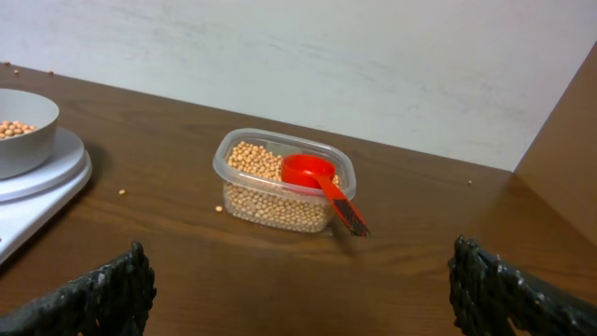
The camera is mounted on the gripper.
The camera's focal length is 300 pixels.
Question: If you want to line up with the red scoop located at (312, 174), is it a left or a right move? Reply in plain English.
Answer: Measured against the claw, the red scoop located at (312, 174) lies right.

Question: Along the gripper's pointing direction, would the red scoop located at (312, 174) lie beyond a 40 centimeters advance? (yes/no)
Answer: no

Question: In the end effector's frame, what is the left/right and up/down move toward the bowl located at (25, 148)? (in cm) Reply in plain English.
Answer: The sideways and vertical offset from the gripper's axis to the bowl located at (25, 148) is 23.7 centimeters to the left and 2.4 centimeters down.

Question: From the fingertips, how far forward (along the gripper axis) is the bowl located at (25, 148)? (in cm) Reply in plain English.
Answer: Along where the gripper points, the separation between its tips and the bowl located at (25, 148) is 17.1 centimeters.

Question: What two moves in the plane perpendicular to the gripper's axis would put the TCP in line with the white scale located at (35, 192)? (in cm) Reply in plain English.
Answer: Aligning the claw with the white scale located at (35, 192) in the tool frame takes 24.2 centimeters to the left and 6.7 centimeters down.

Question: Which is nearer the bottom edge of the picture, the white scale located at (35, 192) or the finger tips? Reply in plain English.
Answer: The finger tips are nearer the bottom of the picture than the white scale located at (35, 192).

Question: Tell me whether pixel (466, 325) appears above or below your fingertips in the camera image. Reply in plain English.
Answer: In the camera image, pixel (466, 325) is below the fingertips.

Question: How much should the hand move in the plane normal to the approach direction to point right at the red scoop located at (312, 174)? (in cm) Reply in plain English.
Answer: The in-plane displacement from the gripper axis to the red scoop located at (312, 174) amounts to 1.6 centimeters to the right and 7.3 centimeters down.

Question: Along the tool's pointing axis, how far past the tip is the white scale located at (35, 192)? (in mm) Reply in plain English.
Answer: The along-axis distance from the fingertips to the white scale located at (35, 192) works out to 170 millimeters.

